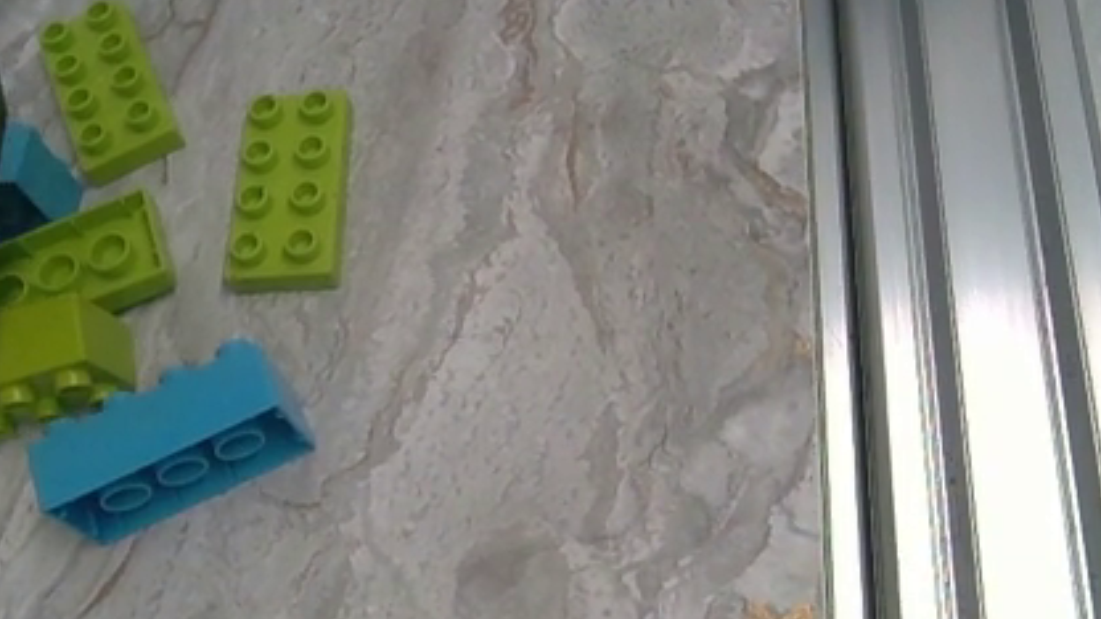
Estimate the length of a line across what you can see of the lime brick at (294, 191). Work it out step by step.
Actual size ≈ 3.2 cm
Endpoints: (236, 188), (344, 195)
Size in pixels = sqrt((344 - 236)^2 + (195 - 188)^2) = 108 px
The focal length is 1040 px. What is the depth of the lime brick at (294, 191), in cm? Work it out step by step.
Depth = focal length * actual size / size in pixels = 1040 * 3.2 / 108 = 30.8 cm
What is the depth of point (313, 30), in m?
0.34
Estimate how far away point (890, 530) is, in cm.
24.6
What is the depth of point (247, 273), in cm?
29.3
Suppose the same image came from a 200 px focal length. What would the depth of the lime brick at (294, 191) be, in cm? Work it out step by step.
Depth = focal length * actual size / size in pixels = 200 * 3.2 / 108 = 5.9 cm
